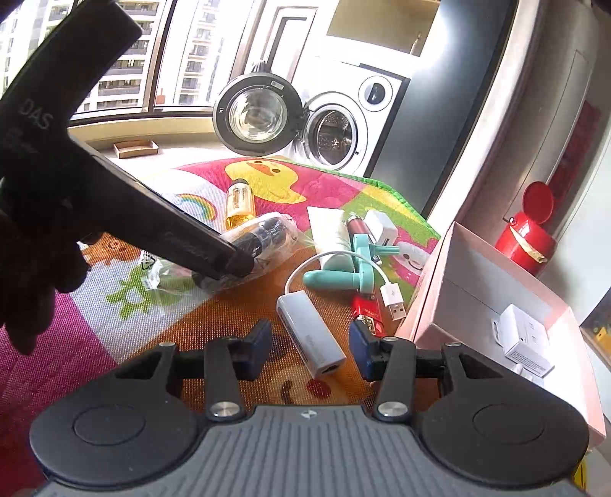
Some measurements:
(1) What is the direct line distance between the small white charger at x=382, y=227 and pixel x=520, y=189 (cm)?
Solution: 119.1
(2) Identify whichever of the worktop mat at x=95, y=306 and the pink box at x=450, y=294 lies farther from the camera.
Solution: pink box
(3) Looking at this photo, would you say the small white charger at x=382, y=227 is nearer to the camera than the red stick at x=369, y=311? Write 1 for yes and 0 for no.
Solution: 0
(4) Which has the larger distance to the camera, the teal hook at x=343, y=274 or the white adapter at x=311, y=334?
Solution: teal hook
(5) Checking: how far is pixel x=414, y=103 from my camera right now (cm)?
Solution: 105.6
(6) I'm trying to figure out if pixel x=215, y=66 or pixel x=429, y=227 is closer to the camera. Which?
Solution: pixel x=429, y=227
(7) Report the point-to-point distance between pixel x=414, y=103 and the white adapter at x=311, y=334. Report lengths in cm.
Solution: 122.7
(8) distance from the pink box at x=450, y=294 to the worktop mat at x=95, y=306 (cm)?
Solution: 33.1
